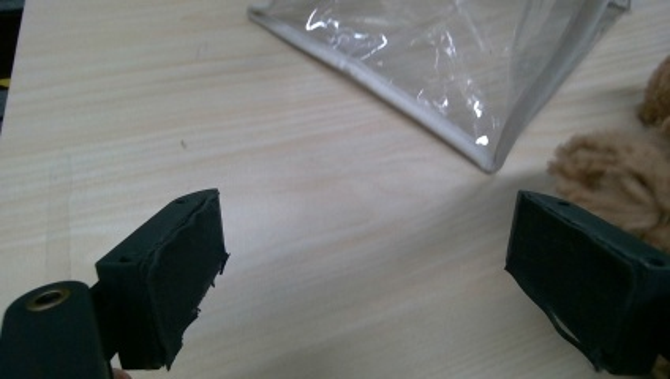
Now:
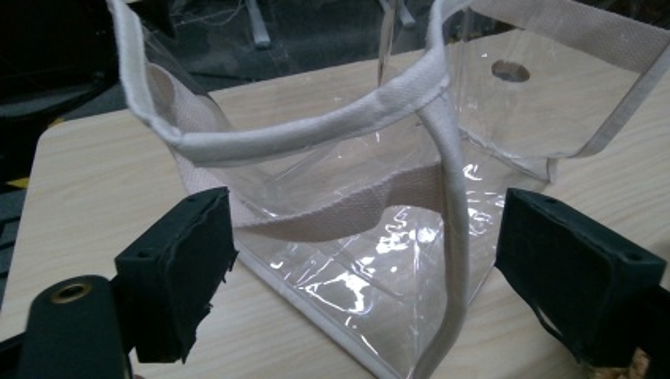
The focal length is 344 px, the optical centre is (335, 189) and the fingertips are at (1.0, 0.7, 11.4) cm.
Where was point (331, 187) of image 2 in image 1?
out of view
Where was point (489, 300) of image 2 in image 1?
[569, 98]
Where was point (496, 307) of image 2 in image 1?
[578, 104]
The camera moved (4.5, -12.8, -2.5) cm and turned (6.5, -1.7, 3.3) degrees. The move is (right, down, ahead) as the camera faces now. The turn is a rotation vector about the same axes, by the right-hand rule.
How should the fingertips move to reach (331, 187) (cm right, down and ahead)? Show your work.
In image 1: out of view, so can't triangulate
Depth ≈ 32.0 cm
Right of the camera = (x − centre x) × depth / focal length = (331 − 335) × 32.0 / 344 = -0.4 cm
Down from the camera = (y − centre y) × depth / focal length = (187 − 189) × 32.0 / 344 = -0.2 cm
From the fingertips = (right, down, depth) − fingertips = (-0.4, -0.2, 32.0) − (1.0, 0.7, 11.4) = (-1.4, -0.9, 20.6) cm
Would the fingertips close on that exact spot? no
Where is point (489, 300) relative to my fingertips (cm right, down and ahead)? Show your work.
In image 1: (569, 98)
Lens distortion: small
With the camera's turn undone = (569, 98) rotated by (-6.5, 1.7, -3.3) degrees = (573, 124)
Disparity in y = 124 − 300 = -176 px
Pixels from centre = 124 − 189 = -65 px
Depth = (focal length × move down − pixels from centre × move ahead) / disparity = (344 × (-12.8) − (-65) × (-2.5)) / (-176) = (-4403.2 − 162.5) / (-176) = -4565.7 / (-176) = 25.9 cm
Right of the camera ≈ 11.7 cm
Down from the camera ≈ 8.5 cm
From the fingertips = (right, down, depth) − fingertips = (11.7, 8.5, 25.9) − (1.0, 0.7, 11.4) = (10.7, 7.8, 14.5) cm
Would the fingertips close on that exact spot? no
